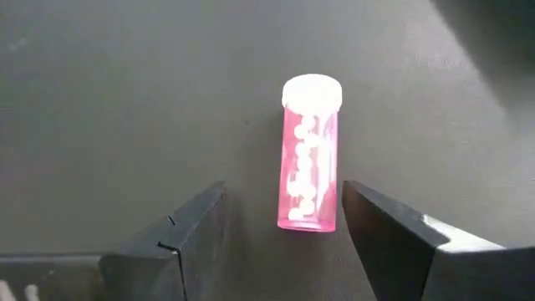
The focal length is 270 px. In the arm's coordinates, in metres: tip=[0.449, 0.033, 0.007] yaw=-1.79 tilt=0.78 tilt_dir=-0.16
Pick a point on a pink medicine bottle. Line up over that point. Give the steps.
Pink medicine bottle: pixel (308, 159)
Where the gripper would land: (291, 195)
Offset right in the picture ≈ 0.006 m
Offset up in the picture ≈ 0.012 m
Picture right, in the arm's axes = (cos(yaw), sin(yaw)) = (cos(-1.79), sin(-1.79)) = (-0.217, -0.976)
Picture up, in the arm's axes = (-sin(yaw), cos(yaw)) = (0.976, -0.217)
Move = offset right * picture right + offset up * picture up = 0.006 * (-0.217, -0.976) + 0.012 * (0.976, -0.217) = (0.010, -0.008) m
Goal = tip + move = (0.449, 0.033) + (0.010, -0.008) = (0.459, 0.025) m
Length of the move = sqrt(0.010^2 + (-0.008)^2) = 0.013 m
Lined up before the move (within 0.02 m)? 0.013 < 0.02, so yes
